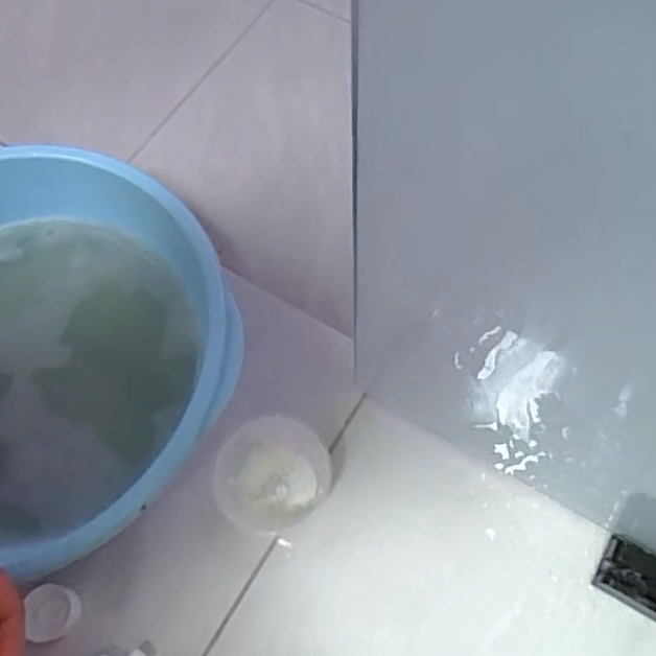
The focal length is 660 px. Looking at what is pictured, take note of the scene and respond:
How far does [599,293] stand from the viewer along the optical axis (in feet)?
1.805

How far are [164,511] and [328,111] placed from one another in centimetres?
37.9

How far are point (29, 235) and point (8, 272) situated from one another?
0.107 ft

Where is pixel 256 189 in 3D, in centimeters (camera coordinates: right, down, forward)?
(-6.5, -12.6, 60.7)

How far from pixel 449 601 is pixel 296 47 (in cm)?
51.5

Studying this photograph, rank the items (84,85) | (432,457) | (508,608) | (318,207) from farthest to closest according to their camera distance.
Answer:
(84,85)
(318,207)
(432,457)
(508,608)

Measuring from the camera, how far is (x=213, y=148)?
621 mm

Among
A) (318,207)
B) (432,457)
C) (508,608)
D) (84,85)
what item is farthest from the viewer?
(84,85)

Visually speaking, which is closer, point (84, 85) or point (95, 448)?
point (95, 448)

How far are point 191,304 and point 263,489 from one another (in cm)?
14.4

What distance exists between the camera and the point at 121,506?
385mm

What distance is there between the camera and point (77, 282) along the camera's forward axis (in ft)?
1.670

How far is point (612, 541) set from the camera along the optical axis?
447mm

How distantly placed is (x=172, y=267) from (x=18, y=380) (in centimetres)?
13.8

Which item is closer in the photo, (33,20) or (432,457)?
(432,457)

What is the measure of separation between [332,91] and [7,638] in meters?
0.504

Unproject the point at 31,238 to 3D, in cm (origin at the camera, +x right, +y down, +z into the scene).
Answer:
(-23.1, -7.0, 51.9)

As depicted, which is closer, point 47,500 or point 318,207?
point 47,500

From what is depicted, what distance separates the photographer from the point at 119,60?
66.9cm

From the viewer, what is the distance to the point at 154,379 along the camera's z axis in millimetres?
479

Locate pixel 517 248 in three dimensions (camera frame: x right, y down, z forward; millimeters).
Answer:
(162, -68, 569)

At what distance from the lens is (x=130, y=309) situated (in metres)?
0.500

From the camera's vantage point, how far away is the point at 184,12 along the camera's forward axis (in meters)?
0.690
